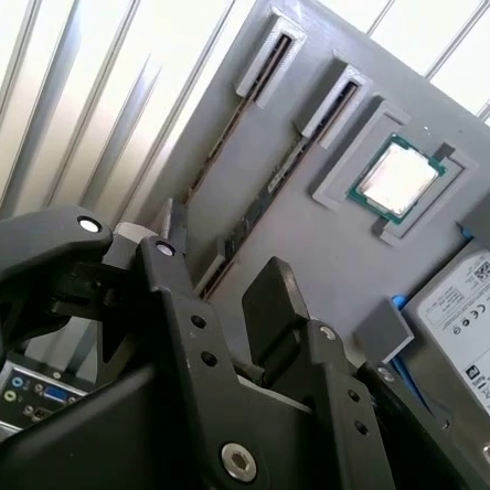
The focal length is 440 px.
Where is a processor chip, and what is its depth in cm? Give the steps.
Position in the image: (398, 176)
Edges: (375, 211), (418, 151)
Size in the image = √((418 - 375)² + (211 - 151)²) = 74 px
Actual size ≈ 3.6 cm
Depth = focal length × actual size / size in the image = 440 × 3.6 / 74 = 21.4 cm
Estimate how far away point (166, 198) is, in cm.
24.4
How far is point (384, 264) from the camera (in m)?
0.263
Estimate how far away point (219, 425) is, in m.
0.066
